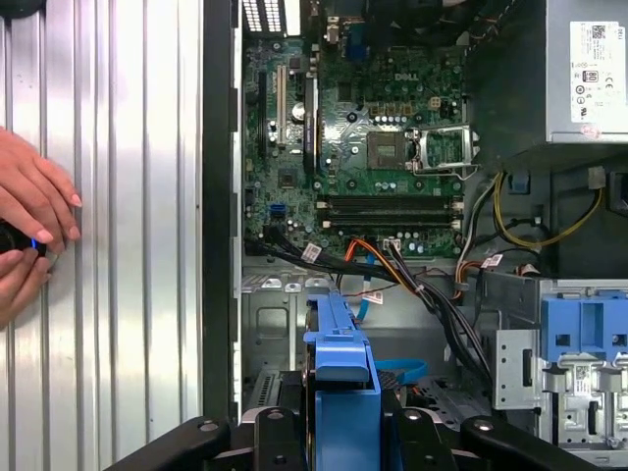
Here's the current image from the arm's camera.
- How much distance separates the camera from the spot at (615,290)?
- 0.290 m
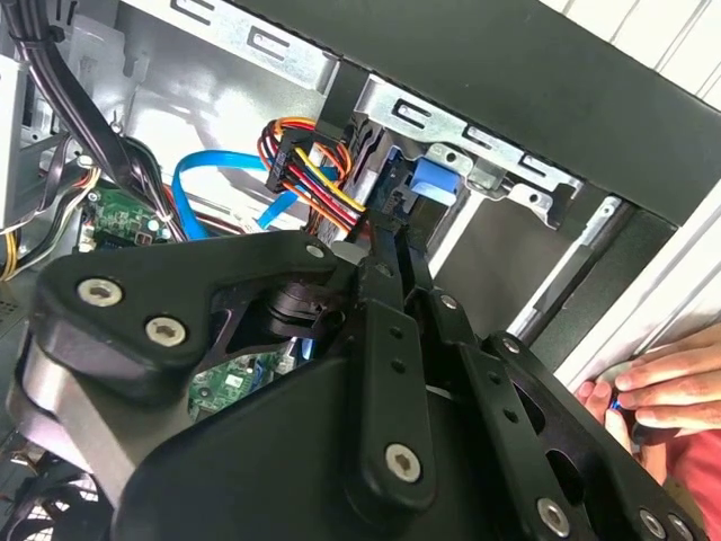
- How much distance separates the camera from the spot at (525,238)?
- 0.227 m
